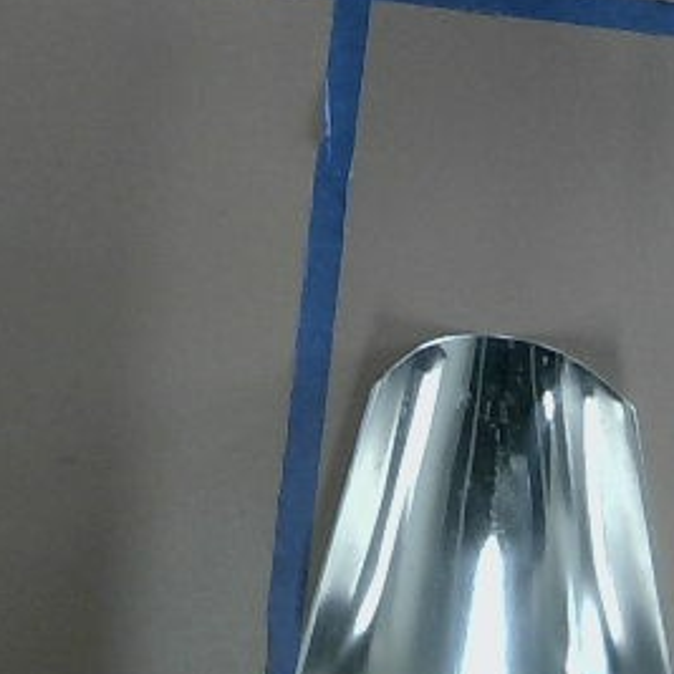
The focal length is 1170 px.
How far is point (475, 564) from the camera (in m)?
0.311
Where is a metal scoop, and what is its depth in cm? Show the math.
Pixel: (473, 632)
Endpoints: (316, 584), (655, 584)
Span in the image = 655 - 316 = 339 px
True span ≈ 9.2 cm
Depth = focal length * true span / span in the image = 1170 * 9.2 / 339 = 31.8 cm
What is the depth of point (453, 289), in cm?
32.8
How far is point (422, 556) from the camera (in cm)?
31.2
